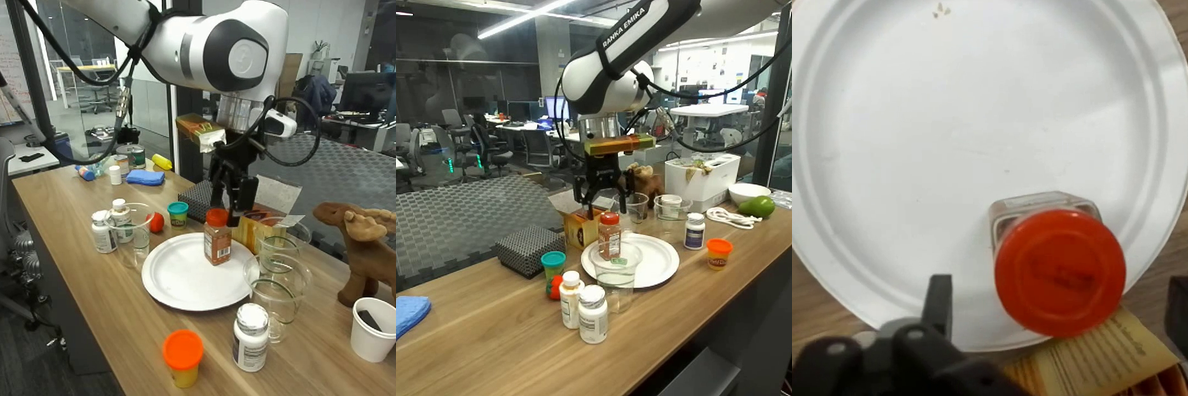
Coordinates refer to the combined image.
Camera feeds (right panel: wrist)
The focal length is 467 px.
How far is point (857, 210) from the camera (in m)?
0.256
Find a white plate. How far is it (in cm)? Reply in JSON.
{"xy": [973, 109], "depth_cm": 25.1}
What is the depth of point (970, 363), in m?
0.099
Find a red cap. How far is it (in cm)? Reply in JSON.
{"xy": [1060, 274], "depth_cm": 15.3}
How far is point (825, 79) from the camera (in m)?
0.239
